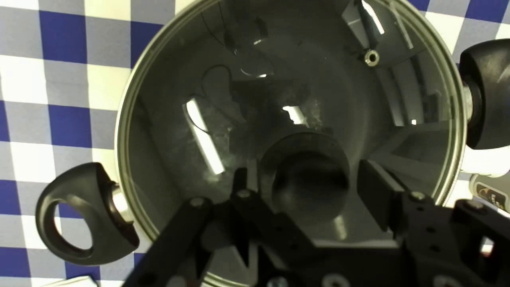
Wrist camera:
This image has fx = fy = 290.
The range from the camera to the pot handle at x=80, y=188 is 20.8 centimeters.
